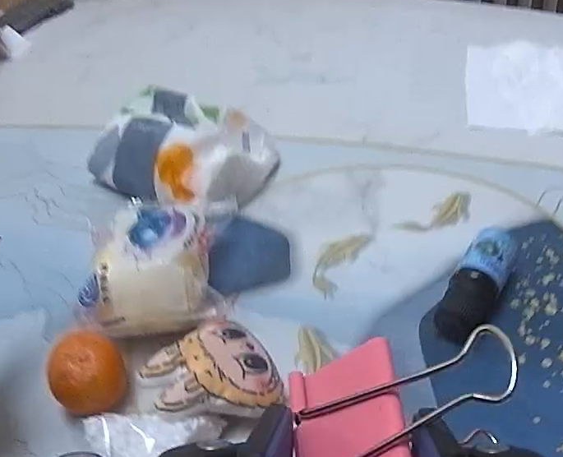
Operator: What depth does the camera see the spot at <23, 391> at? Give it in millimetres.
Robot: about 280 millimeters
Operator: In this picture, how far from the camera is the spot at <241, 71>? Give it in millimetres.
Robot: about 520 millimeters
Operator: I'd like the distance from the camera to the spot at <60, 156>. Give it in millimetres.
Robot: about 451 millimeters
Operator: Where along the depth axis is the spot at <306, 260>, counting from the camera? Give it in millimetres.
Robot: about 327 millimeters
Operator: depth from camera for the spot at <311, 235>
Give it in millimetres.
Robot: about 343 millimeters
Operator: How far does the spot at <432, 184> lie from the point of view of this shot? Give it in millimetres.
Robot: about 365 millimeters
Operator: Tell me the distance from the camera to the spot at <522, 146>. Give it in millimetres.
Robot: about 389 millimeters
